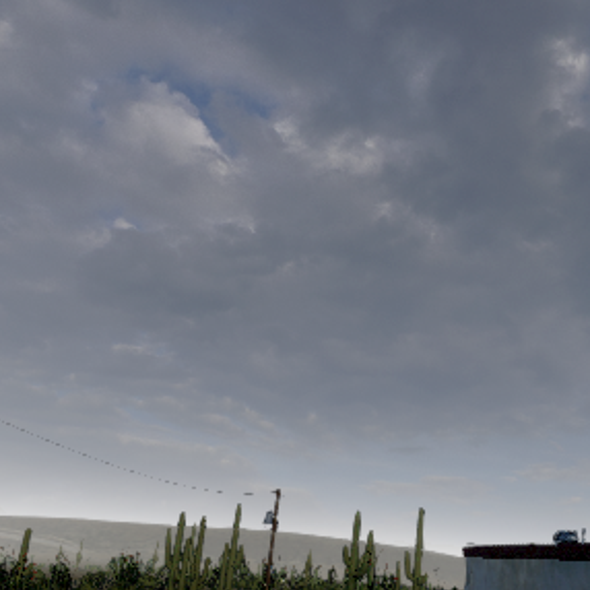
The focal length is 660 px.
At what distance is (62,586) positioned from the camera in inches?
2496

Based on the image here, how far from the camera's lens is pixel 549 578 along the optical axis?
10.2 meters

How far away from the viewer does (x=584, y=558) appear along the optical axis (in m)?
8.99

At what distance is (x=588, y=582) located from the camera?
883cm
